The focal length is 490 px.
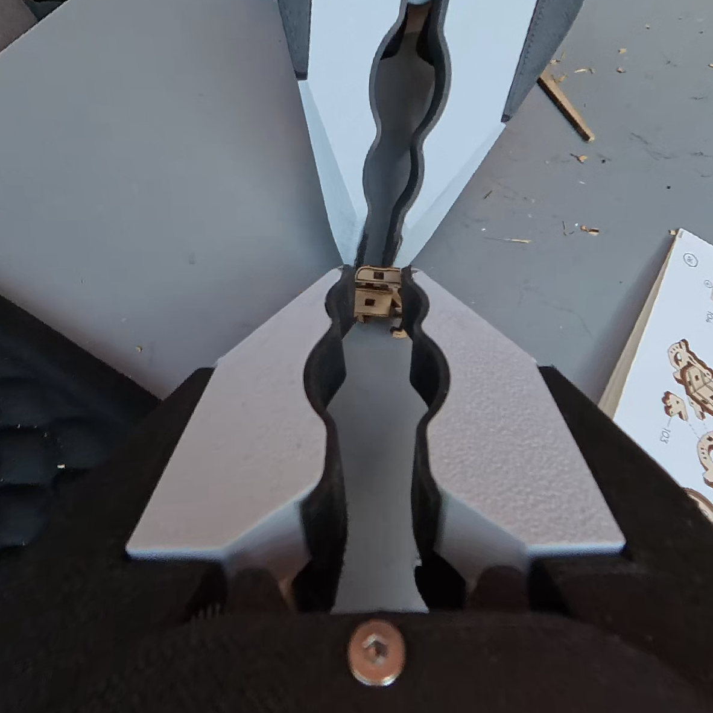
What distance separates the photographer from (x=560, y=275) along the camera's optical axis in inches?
7.34

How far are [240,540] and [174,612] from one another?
11 millimetres

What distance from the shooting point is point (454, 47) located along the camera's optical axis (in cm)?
13.1

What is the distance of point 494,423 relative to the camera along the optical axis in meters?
0.08

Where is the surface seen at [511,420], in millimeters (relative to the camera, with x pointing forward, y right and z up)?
(83, 27, -10)

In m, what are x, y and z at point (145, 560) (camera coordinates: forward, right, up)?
(0.068, -0.027, -0.026)

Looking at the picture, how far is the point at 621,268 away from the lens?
7.43 inches

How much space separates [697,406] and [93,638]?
181 mm

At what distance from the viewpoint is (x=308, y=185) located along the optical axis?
191 millimetres

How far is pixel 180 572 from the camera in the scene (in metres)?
0.07

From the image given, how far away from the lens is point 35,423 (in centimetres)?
14.7

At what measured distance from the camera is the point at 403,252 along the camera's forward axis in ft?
0.54

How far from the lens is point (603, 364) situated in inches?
7.03

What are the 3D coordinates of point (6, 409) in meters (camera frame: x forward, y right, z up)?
(0.148, -0.099, -0.013)
